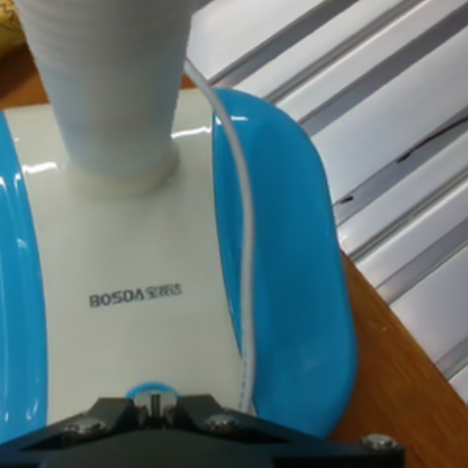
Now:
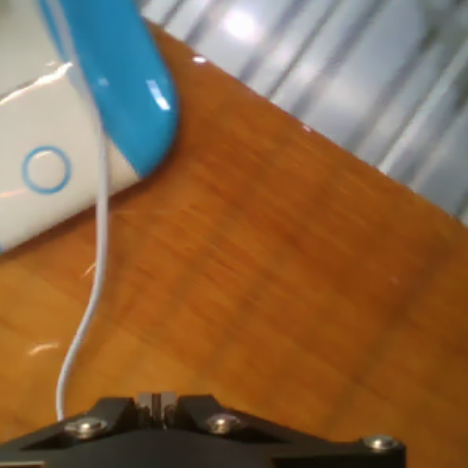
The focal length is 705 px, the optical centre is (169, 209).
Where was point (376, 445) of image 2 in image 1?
on the gripper
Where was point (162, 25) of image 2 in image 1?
[353, 260]
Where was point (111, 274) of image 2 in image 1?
out of view
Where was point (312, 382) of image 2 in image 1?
out of view
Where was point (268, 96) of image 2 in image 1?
[464, 398]
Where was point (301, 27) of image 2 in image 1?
out of view
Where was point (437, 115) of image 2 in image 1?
out of view
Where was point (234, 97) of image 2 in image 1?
[419, 385]
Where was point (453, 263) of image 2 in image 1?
out of view
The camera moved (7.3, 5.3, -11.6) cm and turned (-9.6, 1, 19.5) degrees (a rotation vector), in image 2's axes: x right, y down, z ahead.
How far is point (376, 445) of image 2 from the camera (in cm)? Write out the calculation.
In image 1: it moves with the camera, so can't triangulate
Depth by eye ≈ 11.9 cm
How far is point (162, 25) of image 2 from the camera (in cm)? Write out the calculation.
In image 1: (353, 260)
Lens distortion: small
With the camera's turn undone = (353, 260) rotated by (9.6, -1, -19.5) degrees = (328, 81)
Parallax in x = 328 − 162 = 166 px
Pixels from centre = 328 − 169 = 159 px
Depth = (focal length × move right − pixels from centre × move ahead) ÷ parallax = (705 × 7.3 − 159 × (-11.6)) ÷ 166 = (5146.5 − (-1844.4)) ÷ 166 = 6990.9 ÷ 166 = 42.1 cm
